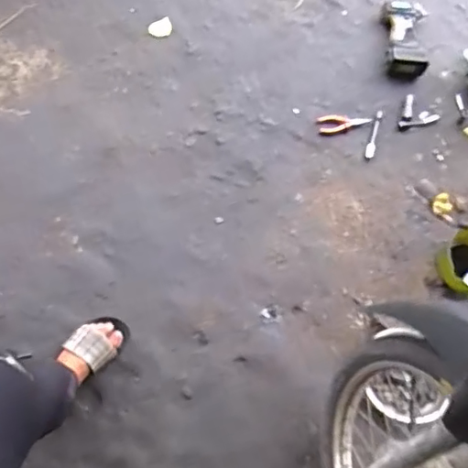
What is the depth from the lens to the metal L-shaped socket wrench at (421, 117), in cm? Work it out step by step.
Edges: (399, 117), (440, 117)
Physical span across the view ≈ 12.2 cm
Apparent span = 440 - 399 = 41 px
Focal length ≈ 550 px
Depth = focal length × physical span / apparent span = 550 × 12.2 / 41 = 163.7 cm
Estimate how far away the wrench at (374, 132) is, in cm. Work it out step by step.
Edges: (380, 109), (367, 160)
Physical span across the view ≈ 15.3 cm
Apparent span = √((380 - 367)² + (160 - 109)²) = 53 px
Depth = focal length × physical span / apparent span = 550 × 15.3 / 53 = 158.8 cm
